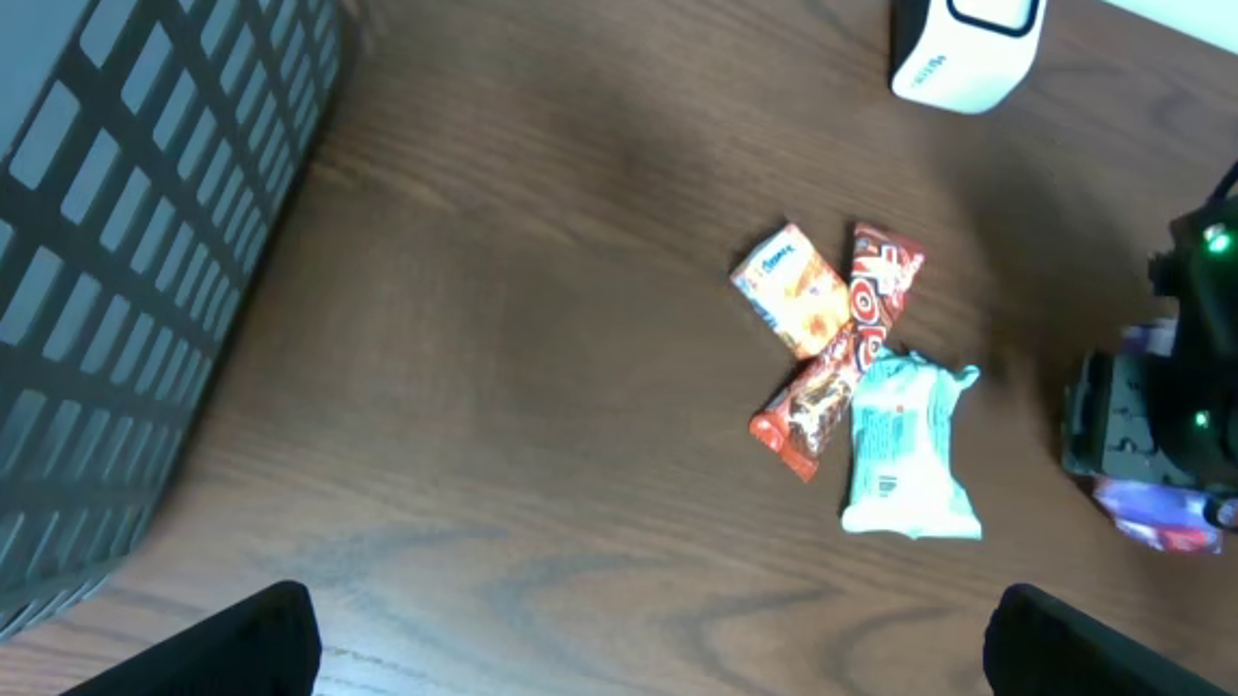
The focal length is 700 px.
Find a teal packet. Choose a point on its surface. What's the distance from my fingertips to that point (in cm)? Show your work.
Where the fingertips would meet: pixel (642, 623), depth ≈ 9.5 cm
Teal packet: pixel (908, 500), depth ≈ 43.2 cm
Ahead = object depth - fingertip depth = 43.2 - 9.5 = 33.7 cm
Right of the fingertips ≈ 16.0 cm
Down from the fingertips ≈ 4.4 cm
Distance = sqrt(ahead^2 + right^2 + down^2) = sqrt(33.7^2 + 16.0^2 + 4.4^2) = 37.6 cm
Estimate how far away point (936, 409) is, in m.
0.443
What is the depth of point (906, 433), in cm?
44.1
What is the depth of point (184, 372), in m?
0.316
